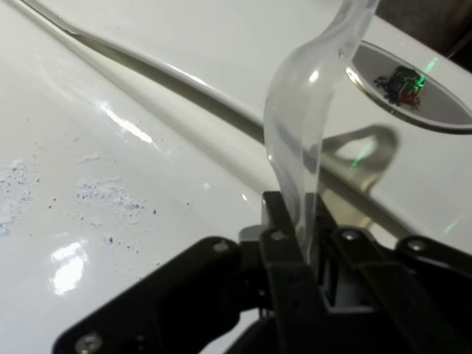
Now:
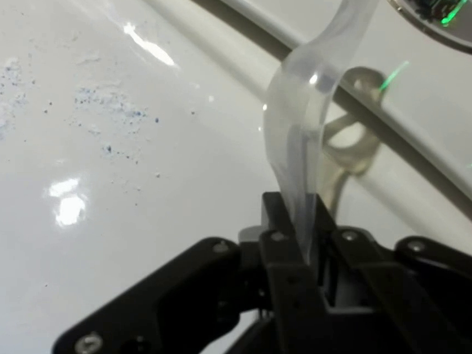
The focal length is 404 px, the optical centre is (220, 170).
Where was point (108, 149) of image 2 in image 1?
[110, 240]
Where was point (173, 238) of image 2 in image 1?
hidden
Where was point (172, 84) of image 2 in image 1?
[167, 177]
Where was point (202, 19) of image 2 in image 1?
[191, 112]
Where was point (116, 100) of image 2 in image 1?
[115, 194]
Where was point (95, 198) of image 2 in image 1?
[99, 286]
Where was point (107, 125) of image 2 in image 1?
[108, 217]
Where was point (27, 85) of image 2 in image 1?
[32, 183]
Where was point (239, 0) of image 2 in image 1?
[224, 97]
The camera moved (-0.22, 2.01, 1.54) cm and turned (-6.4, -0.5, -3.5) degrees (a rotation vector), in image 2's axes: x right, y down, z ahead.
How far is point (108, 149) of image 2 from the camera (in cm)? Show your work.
Match in image 1: (110, 240)
Lens distortion: small
Without the rotation = (110, 240) rotated by (6.4, 0.5, 3.5) degrees = (112, 188)
Disparity in y = 188 − 149 = 39 px
Pixels from centre = 188 − 170 = 18 px
Depth = (focal length × move down − pixels from centre × move ahead) / disparity = (404 × 2.01 − 18 × 1.54) / 39 = (812.04 − 27.72) / 39 = 784.32 / 39 = 20.1 cm
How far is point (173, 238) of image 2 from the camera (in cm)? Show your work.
Match in image 1: hidden, so can't triangulate
Depth by eye ≈ 20.1 cm
